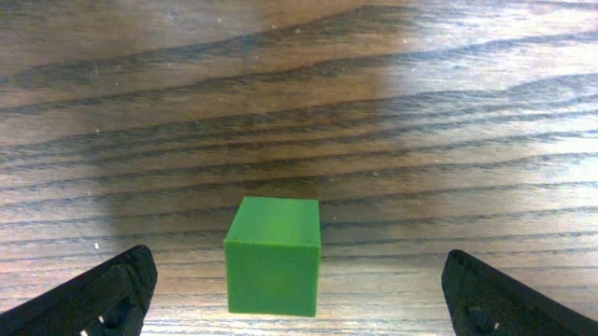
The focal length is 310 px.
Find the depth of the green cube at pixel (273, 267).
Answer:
8.1 centimeters.
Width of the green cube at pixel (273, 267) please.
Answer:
I'd put it at 2.5 centimeters.
